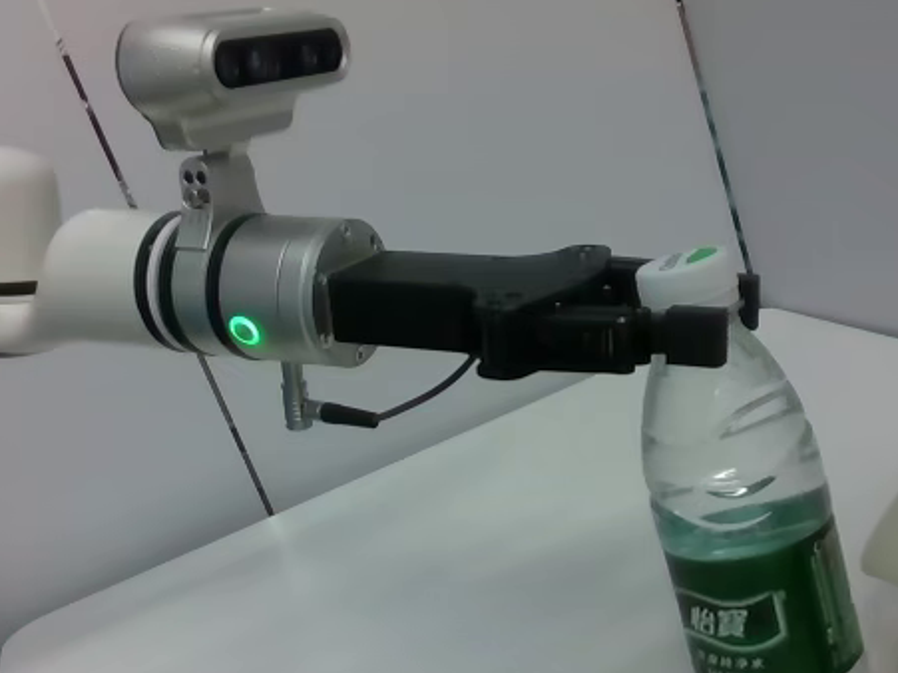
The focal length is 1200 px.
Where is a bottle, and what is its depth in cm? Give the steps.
Pixel: (739, 498)
Opposite edges: (658, 526), (827, 488)
Apparent span = sqrt((827 - 658)**2 + (526 - 488)**2) = 173 px
Actual span ~ 5.6 cm
Distance = focal length * actual span / apparent span = 1200 * 5.6 / 173 = 38.8 cm
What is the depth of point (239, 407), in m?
0.85
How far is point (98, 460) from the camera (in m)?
0.83
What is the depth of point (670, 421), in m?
0.39
